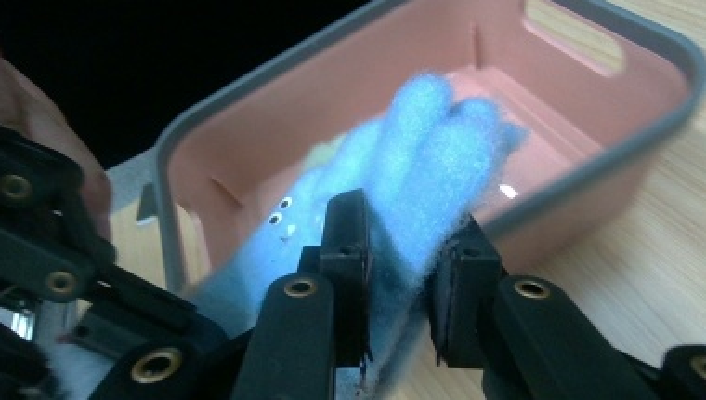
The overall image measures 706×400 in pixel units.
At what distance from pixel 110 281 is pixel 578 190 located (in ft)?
0.552

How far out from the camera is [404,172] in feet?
0.299

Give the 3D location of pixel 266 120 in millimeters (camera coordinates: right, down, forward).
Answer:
(-64, -59, 302)

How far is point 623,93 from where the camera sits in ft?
0.723

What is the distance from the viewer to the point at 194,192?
0.929 ft

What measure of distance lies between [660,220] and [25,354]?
285mm

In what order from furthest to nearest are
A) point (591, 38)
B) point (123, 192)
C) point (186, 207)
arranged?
point (123, 192) > point (591, 38) > point (186, 207)

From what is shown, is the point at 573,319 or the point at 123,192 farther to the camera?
the point at 123,192

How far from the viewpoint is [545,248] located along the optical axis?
22.1 centimetres

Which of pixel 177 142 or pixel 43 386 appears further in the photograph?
pixel 177 142

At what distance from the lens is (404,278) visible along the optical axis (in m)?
0.082

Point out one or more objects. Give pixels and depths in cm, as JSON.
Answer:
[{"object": "tray", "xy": [684, 49], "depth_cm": 17.6}]

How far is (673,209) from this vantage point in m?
0.226

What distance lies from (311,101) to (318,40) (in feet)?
0.148

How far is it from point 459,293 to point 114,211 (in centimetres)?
41.1

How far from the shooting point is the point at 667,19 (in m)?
0.304

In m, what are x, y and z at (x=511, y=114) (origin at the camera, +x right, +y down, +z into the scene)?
(0.116, -0.063, 0.297)

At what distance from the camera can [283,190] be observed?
0.330m
